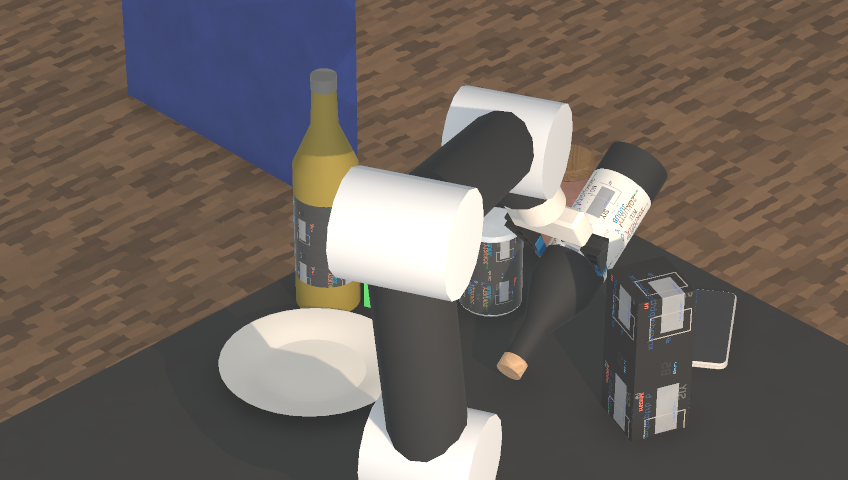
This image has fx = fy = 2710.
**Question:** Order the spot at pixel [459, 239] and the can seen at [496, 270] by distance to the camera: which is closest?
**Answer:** The spot at pixel [459, 239].

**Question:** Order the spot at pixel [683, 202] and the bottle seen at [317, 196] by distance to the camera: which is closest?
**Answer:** The bottle seen at [317, 196].

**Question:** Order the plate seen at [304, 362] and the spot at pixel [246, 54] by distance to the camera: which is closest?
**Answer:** The plate seen at [304, 362].

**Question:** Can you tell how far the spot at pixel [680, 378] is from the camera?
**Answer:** About 9.6 ft.

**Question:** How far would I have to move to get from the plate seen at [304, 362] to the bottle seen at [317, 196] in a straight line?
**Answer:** About 0.6 ft.

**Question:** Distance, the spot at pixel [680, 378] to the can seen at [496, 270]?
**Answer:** About 1.0 ft.

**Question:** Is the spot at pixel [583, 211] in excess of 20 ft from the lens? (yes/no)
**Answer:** No.

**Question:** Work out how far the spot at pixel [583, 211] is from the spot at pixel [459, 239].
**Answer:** About 2.2 ft.

